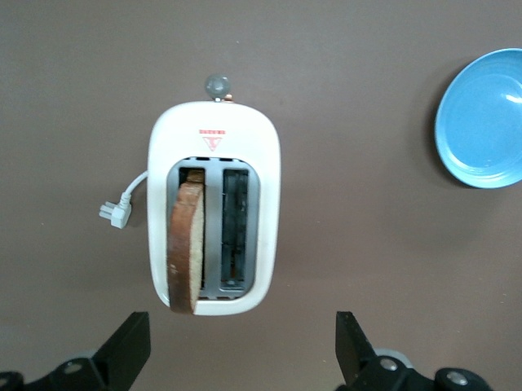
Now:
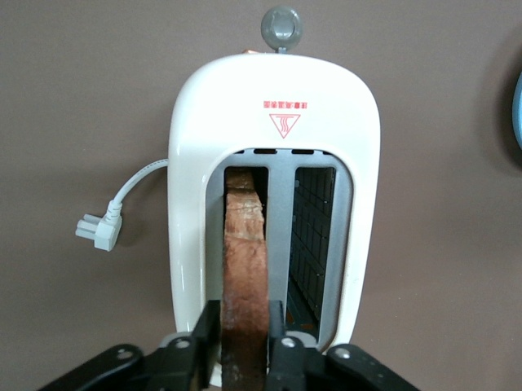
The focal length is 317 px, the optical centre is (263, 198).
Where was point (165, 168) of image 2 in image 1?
hidden
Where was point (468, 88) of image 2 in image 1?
[398, 116]
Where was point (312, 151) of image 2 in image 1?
[232, 160]
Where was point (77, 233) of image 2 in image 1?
[100, 214]
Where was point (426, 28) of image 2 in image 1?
[358, 71]
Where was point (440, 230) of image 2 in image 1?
[382, 229]
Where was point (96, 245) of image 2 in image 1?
[112, 223]
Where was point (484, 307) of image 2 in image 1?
[428, 298]
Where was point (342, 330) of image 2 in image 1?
[258, 280]
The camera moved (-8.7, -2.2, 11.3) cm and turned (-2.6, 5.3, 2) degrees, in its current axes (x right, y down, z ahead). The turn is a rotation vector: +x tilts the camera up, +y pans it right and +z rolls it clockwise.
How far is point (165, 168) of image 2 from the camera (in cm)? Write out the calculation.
Match in image 1: hidden, so can't triangulate
Depth by eye ≈ 32.2 cm
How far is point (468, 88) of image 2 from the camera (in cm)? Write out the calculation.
Match in image 1: (398, 116)
Lens distortion: small
Corrected for the turn = (398, 116) rotated by (2.6, -5.3, -2) degrees = (363, 99)
Parallax in x = 363 − 468 = -105 px
Pixels from centre = 363 − 263 = 100 px
Depth = (focal length × move right − pixels from centre × move ahead) ÷ parallax = (317 × (-8.7) − 100 × 11.3) ÷ (-105) = (-2757.9 − 1130) ÷ (-105) = -3887.9 ÷ (-105) = 37.0 cm
